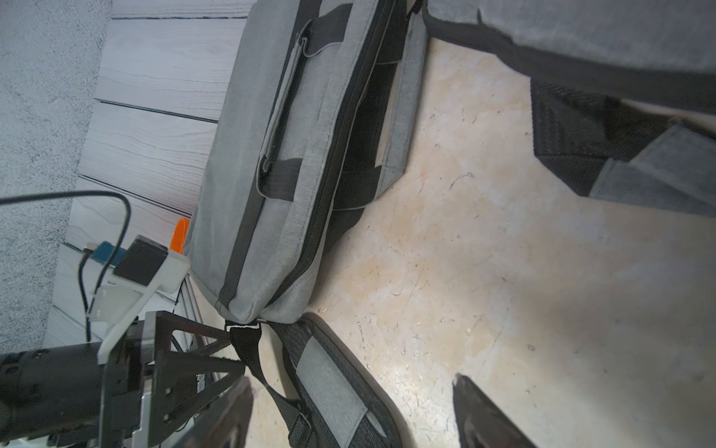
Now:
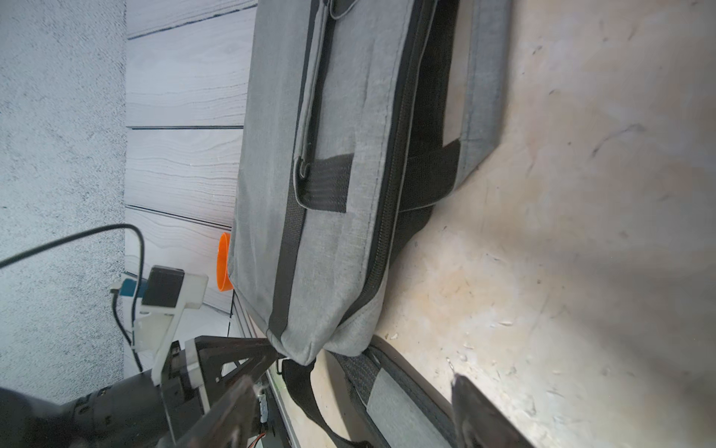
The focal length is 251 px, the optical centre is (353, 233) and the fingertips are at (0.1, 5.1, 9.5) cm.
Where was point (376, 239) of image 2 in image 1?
[313, 221]
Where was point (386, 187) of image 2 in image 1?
[324, 185]
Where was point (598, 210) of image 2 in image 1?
[449, 221]
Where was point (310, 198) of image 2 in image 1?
[268, 189]
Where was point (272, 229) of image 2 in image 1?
[233, 214]
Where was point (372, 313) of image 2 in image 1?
[306, 283]
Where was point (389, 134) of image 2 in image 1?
[329, 149]
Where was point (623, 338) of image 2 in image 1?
[452, 298]
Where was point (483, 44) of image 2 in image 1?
[401, 104]
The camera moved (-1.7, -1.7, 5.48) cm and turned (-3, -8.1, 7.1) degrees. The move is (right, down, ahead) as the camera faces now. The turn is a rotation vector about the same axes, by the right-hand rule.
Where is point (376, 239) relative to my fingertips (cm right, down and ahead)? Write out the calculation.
Same point in image 1: (313, 221)
Lens distortion: small
Without the rotation = (313, 221) rotated by (3, 8.1, -7.1) degrees = (347, 211)
Disparity in x = 347 − 376 = -29 px
Pixels from centre = 347 − 353 = -6 px
Depth = (focal length × move right − pixels from centre × move ahead) / disparity = (251 × (-1.7) − (-6) × 5.48) / (-29) = (-426.7 − (-32.88)) / (-29) = -393.82 / (-29) = 13.6 cm
Right of the camera = (x − centre x) × depth / focal length = (376 − 353) × 13.6 / 251 = 1.2 cm
Down from the camera = (y − centre y) × depth / focal length = (239 − 233) × 13.6 / 251 = 0.3 cm
From the fingertips = (right, down, depth) − fingertips = (1.2, 0.3, 13.6) − (0.1, 5.1, 9.5) = (1.1, -4.8, 4.1) cm
Between the fingers? no
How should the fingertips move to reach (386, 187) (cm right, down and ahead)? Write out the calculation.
Same point in image 1: (324, 185)
Lens distortion: small
Without the rotation = (324, 185) rotated by (3, 8.1, -7.1) degrees = (353, 173)
Disparity in x = 353 − 386 = -33 px
Pixels from centre = 353 − 353 = 0 px
Depth = (focal length × move right − pixels from centre × move ahead) / disparity = (251 × (-1.7) − 0 × 5.48) / (-33) = (-426.7 − 0) / (-33) = -426.7 / (-33) = 12.9 cm
Right of the camera ≈ 1.7 cm
Down from the camera ≈ -2.2 cm
From the fingertips = (right, down, depth) − fingertips = (1.7, -2.2, 12.9) − (0.1, 5.1, 9.5) = (1.6, -7.3, 3.4) cm
Between the fingers? no
